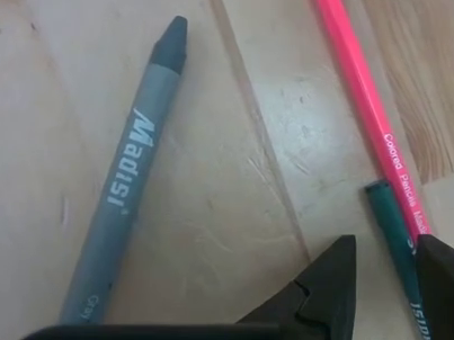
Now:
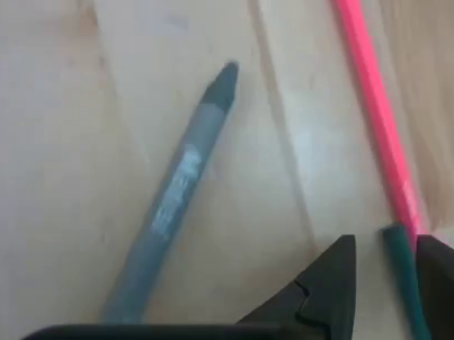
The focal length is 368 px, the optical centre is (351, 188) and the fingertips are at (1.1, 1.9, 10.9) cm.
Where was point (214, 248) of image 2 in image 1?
[181, 219]
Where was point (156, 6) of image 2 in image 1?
out of view
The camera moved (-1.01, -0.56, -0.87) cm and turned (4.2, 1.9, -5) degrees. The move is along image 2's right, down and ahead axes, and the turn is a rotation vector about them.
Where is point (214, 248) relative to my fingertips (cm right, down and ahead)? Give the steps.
In image 1: (181, 219)
Lens distortion: small
With the camera's turn undone = (181, 219) rotated by (-4.2, -1.9, 5) degrees = (161, 231)
Shift in x = 161 - 214 = -53 px
Pixels from centre = 161 - 351 = -190 px
Depth = (focal length * move right - pixels from centre * move ahead) / shift = (368 * (-1.01) - (-190) * (-0.87)) / (-53) = (-371.68 - 165.3) / (-53) = -536.98 / (-53) = 10.1 cm
Right of the camera = (x - centre x) * depth / focal length = (214 - 351) * 10.1 / 368 = -3.8 cm
Down from the camera = (y - centre y) * depth / focal length = (248 - 188) * 10.1 / 368 = 1.6 cm
Offset = (right, down, depth) - fingertips = (-3.8, 1.6, 10.1) - (1.1, 1.9, 10.9) = (-4.9, -0.3, -0.8) cm
If I closed now, would that point be between the fingertips? maybe
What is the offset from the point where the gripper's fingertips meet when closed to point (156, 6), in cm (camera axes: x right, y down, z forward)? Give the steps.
In image 1: out of view, so can't triangulate
Depth by eye ~ 10.0 cm
Right of the camera = (x - centre x) * depth / focal length = (156 - 351) * 10.0 / 368 = -5.3 cm
Down from the camera = (y - centre y) * depth / focal length = (6 - 188) * 10.0 / 368 = -4.9 cm
Offset = (right, down, depth) - fingertips = (-5.3, -4.9, 10.0) - (1.1, 1.9, 10.9) = (-6.4, -6.8, -0.9) cm
If I closed now, would that point be between the fingertips? no
